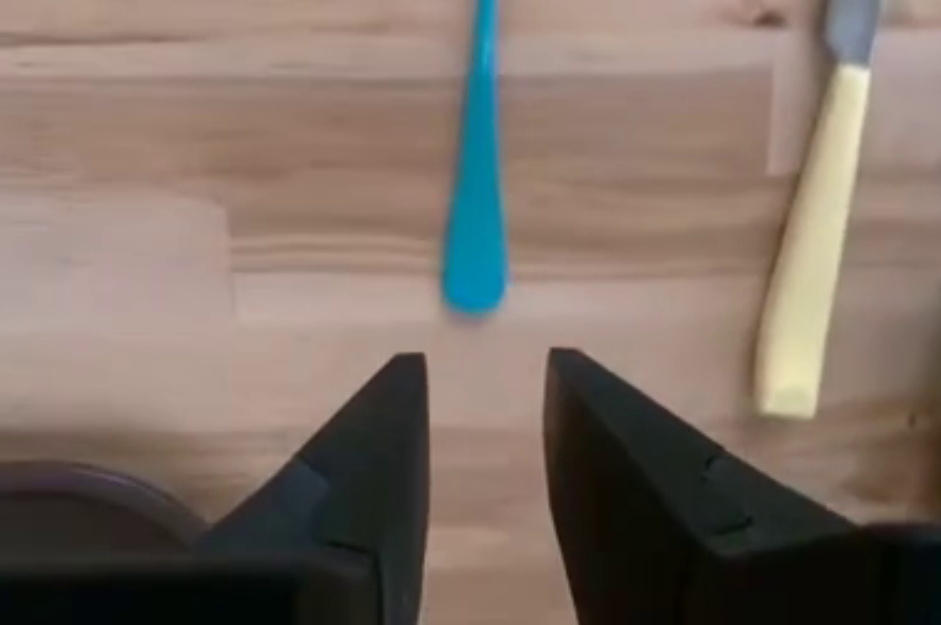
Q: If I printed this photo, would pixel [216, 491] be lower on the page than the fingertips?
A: yes
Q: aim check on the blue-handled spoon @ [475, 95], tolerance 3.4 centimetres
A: yes
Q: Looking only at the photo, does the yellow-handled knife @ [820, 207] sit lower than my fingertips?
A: no
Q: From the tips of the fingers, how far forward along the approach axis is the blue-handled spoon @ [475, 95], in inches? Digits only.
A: 6.0
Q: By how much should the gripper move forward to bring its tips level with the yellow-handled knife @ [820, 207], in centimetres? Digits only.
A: 14.3
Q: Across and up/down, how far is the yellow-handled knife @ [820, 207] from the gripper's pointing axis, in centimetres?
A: 11.7 to the right, then 2.0 down
